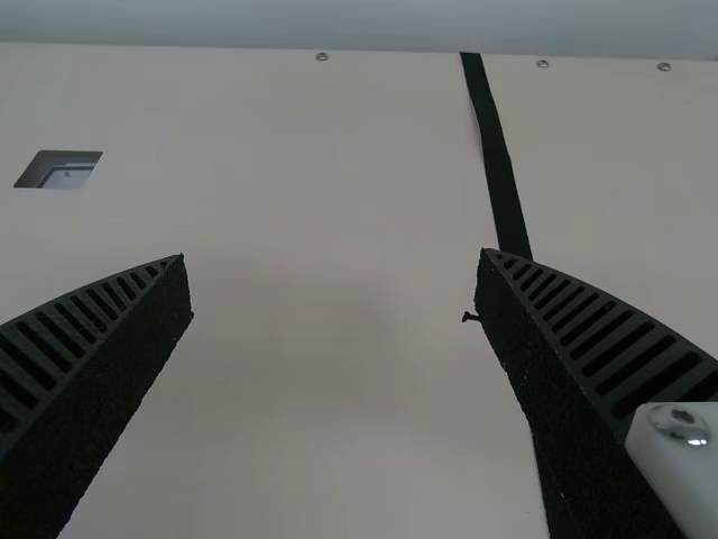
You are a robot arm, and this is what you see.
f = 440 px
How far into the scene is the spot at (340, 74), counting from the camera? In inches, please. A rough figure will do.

The depth of the spot at (340, 74) is 20 in.

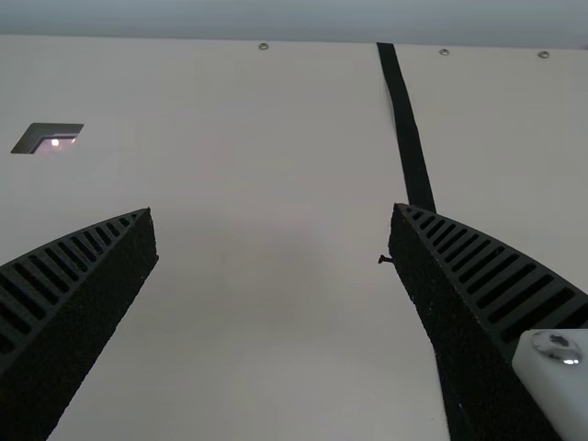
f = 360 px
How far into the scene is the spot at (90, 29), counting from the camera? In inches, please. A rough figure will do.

The depth of the spot at (90, 29) is 22 in.

